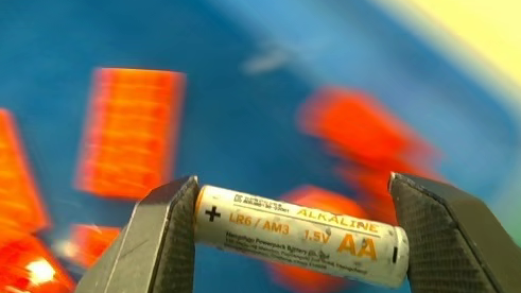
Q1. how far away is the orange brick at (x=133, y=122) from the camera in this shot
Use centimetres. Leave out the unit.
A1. 19.9

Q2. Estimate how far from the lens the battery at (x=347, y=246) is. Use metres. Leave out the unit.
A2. 0.089

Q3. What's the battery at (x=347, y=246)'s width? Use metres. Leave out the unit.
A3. 0.013

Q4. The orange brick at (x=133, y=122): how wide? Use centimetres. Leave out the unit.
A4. 4.3

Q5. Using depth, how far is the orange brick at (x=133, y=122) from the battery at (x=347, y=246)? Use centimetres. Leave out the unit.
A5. 13.5

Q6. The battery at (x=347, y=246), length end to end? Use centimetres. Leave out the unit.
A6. 4.7

